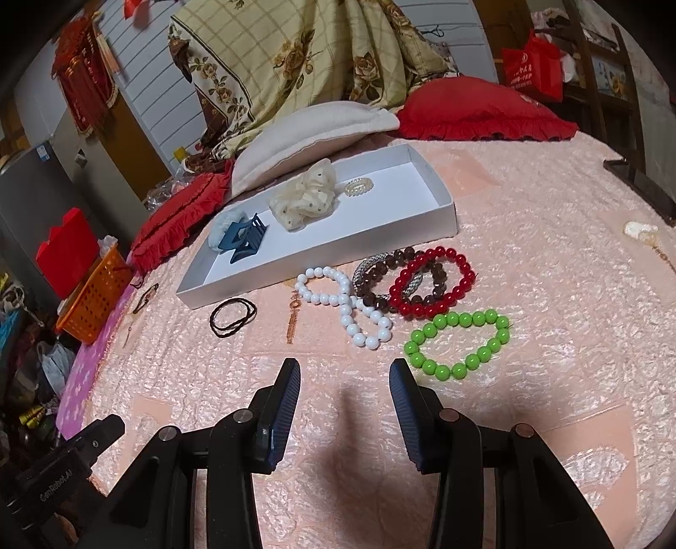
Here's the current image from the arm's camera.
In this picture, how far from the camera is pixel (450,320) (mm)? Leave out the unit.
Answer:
163
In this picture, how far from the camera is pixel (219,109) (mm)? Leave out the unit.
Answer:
797
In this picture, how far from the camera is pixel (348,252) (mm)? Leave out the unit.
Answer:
235
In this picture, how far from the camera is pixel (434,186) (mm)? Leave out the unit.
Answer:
254
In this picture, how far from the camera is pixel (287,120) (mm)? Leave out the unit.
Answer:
479
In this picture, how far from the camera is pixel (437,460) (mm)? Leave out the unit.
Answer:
63
